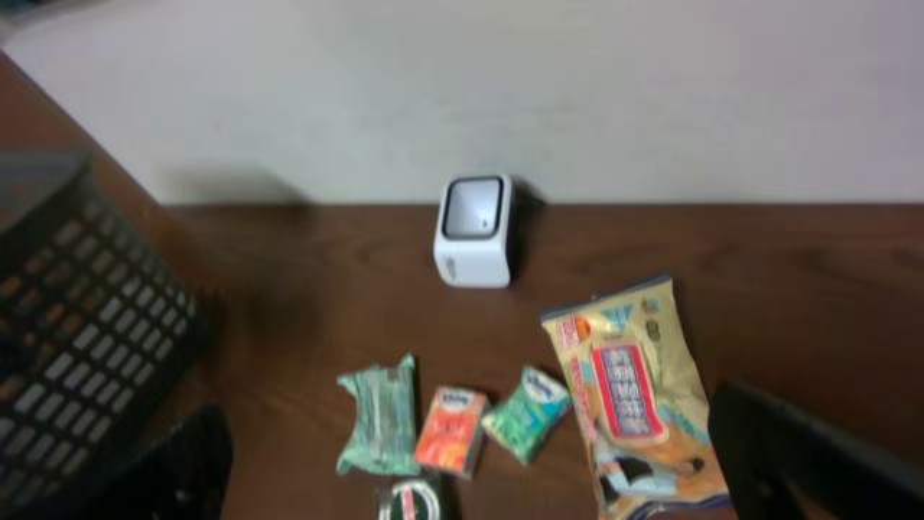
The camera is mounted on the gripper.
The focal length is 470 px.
Question: Would the hand remain short of the orange packet located at (451, 435) following a 10 cm forward move along its axis? Answer yes or no.
Answer: yes

Question: Along the direction of approach, how far does the teal packet located at (377, 452) lie ahead of the tips?
Answer: 24.8 cm

Question: Compute the lateral displacement of the orange packet located at (451, 435) from the center of the fingertips.
Answer: 0.8 cm to the left

